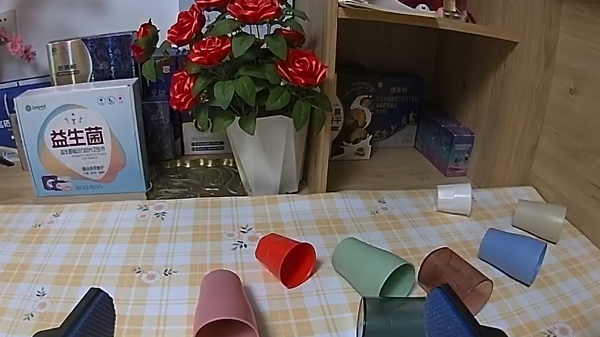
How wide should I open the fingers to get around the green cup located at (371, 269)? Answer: 7 centimetres
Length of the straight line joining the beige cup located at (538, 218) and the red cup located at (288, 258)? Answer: 49 centimetres
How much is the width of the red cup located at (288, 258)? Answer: 9 centimetres
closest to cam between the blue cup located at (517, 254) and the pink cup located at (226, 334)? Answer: the pink cup
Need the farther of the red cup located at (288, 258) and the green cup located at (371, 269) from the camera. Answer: the red cup
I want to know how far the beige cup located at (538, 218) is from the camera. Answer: 60 centimetres
